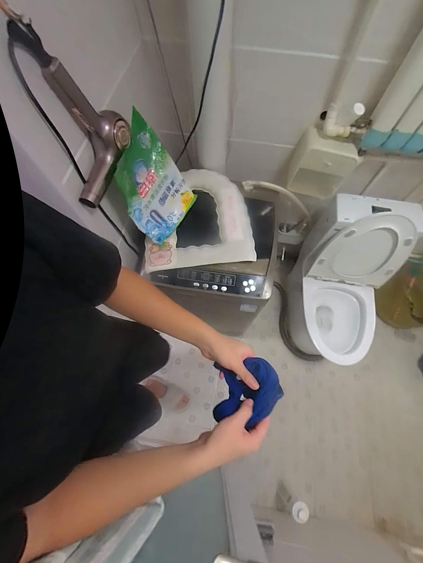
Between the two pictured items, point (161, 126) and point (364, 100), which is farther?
point (161, 126)

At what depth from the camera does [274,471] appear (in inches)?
47.64

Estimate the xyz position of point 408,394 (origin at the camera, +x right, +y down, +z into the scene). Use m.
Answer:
(1.170, 0.672, 1.367)

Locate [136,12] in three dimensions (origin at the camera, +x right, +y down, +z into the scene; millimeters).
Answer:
(-210, -752, 665)

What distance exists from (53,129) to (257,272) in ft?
2.091

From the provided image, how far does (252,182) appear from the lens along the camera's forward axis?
888 mm

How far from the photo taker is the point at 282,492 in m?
1.141

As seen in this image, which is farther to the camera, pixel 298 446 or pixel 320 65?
pixel 298 446

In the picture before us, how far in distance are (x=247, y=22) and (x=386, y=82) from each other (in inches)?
18.24

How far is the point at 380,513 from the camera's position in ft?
3.755

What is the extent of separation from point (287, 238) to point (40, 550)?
1378 millimetres

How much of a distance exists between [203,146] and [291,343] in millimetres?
1206

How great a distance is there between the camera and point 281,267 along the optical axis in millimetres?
1568

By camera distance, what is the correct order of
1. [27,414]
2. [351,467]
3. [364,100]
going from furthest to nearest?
[351,467]
[364,100]
[27,414]

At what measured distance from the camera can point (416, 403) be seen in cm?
135.2

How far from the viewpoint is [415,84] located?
0.650m

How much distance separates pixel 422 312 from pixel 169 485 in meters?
1.735

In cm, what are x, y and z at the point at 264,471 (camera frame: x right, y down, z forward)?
(27.7, 98.9, 120.6)

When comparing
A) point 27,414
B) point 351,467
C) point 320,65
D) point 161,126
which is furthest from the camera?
point 351,467

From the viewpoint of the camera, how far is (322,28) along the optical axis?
62.9 cm

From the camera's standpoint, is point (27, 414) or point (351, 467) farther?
point (351, 467)

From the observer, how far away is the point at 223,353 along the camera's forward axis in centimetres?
46.5

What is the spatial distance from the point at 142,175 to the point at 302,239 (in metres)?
0.963
